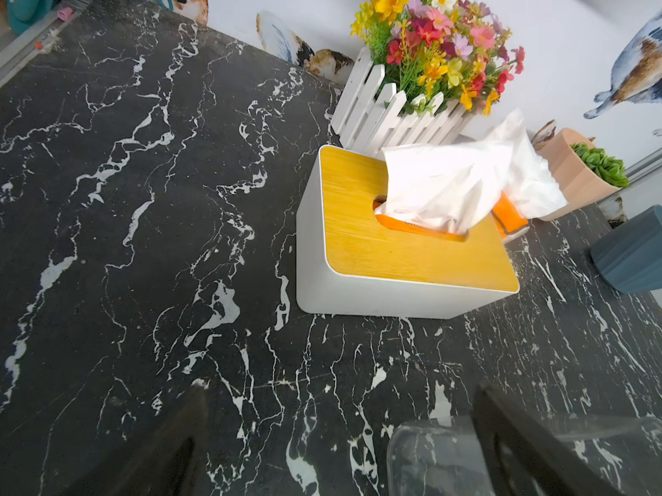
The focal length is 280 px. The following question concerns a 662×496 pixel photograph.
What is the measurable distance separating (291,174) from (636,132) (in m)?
0.805

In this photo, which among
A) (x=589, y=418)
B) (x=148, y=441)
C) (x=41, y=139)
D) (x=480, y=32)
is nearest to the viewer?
(x=148, y=441)

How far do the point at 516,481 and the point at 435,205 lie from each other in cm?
21.4

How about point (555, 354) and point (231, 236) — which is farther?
point (555, 354)

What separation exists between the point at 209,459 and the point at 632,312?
74.5 centimetres

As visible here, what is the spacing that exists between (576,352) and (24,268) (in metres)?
0.636

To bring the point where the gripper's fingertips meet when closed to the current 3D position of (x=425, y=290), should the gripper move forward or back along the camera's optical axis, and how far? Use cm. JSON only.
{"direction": "forward", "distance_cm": 14.4}

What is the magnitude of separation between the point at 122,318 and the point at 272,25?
0.463m

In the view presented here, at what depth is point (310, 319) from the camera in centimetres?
27.7

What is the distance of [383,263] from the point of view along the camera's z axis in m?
0.218

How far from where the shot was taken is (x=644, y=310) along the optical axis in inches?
21.08

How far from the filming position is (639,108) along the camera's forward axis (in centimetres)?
55.0

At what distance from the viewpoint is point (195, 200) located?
0.291m

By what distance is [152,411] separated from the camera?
204mm

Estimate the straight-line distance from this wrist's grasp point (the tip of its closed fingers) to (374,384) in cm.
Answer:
19.3

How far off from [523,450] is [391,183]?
181 mm

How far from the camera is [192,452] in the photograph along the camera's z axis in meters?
0.090

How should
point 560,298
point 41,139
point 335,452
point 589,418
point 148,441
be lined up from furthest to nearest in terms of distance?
1. point 560,298
2. point 589,418
3. point 41,139
4. point 335,452
5. point 148,441

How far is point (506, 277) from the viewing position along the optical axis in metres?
0.267

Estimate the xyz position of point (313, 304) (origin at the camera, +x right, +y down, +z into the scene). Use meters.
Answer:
(-0.016, 0.049, 0.259)

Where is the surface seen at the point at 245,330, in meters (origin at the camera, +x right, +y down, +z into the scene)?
(-0.074, 0.068, 0.251)

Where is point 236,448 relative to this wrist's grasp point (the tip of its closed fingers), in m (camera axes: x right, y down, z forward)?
(-0.074, 0.090, 0.115)

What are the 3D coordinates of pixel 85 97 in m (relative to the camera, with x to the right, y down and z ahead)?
(-0.258, -0.149, 0.301)

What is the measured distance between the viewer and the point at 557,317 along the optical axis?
16.61 inches

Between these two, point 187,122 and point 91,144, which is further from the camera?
point 187,122

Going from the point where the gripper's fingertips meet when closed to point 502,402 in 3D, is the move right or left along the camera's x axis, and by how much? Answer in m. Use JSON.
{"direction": "right", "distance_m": 0.046}

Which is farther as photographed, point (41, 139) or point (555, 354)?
point (555, 354)
